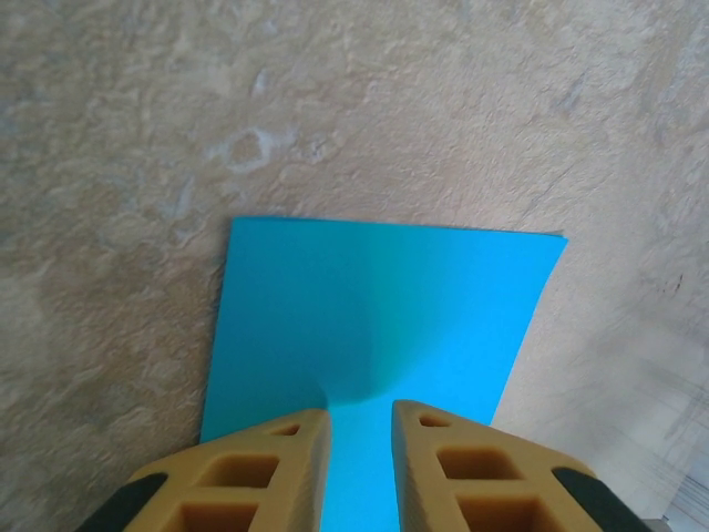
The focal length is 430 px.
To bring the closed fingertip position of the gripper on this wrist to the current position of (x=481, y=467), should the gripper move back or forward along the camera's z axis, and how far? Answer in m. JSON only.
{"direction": "back", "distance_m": 0.022}

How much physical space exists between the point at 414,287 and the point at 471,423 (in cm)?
2.9

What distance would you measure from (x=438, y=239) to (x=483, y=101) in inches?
1.13

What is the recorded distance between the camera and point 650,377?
0.789ft

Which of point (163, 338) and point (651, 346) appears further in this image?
point (651, 346)

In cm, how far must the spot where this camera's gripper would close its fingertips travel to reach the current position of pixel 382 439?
2.0

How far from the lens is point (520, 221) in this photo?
0.107m

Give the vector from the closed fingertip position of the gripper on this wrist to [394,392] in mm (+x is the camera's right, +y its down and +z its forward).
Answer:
(10, -3, 10)

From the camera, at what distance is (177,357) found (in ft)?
0.220

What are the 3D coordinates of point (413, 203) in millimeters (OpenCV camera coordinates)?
(12, -12, 83)

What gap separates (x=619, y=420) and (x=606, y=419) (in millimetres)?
24

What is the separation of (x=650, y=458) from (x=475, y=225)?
354 millimetres

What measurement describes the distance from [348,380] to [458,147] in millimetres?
53

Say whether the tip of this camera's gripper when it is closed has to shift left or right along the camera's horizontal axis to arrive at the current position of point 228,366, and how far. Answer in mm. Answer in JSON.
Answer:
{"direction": "left", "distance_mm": 21}

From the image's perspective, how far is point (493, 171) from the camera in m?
0.093

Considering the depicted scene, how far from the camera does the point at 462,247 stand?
0.097 m

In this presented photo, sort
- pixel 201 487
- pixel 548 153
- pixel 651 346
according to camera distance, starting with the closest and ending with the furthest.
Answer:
pixel 201 487 → pixel 548 153 → pixel 651 346

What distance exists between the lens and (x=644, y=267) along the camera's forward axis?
16.9 cm

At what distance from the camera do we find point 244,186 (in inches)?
2.47

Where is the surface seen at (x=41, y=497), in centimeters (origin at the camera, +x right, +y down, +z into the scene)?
(-4.5, 3.4, 6.3)

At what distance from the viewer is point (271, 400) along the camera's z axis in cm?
8.2

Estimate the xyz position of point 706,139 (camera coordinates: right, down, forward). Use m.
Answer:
(0.129, -0.045, 0.155)

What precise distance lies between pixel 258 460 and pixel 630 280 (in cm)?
15.8

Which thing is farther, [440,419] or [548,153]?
[548,153]

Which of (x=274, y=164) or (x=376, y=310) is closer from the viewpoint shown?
(x=274, y=164)

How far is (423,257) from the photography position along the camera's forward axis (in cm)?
9.1

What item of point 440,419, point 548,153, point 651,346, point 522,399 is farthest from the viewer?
point 651,346
